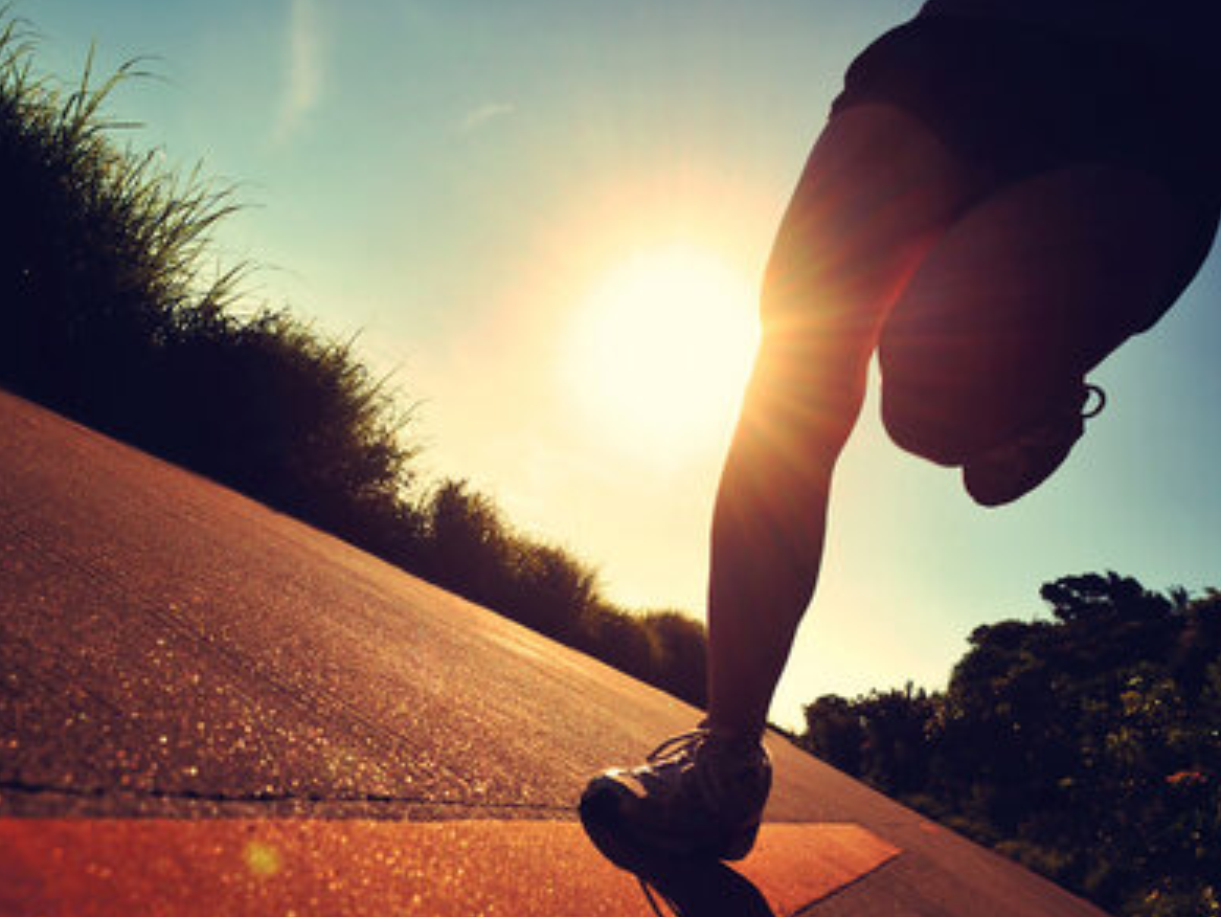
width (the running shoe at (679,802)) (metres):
0.119
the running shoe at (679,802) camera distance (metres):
0.880
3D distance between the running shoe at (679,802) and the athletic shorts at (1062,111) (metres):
0.791
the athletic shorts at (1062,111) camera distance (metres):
0.872
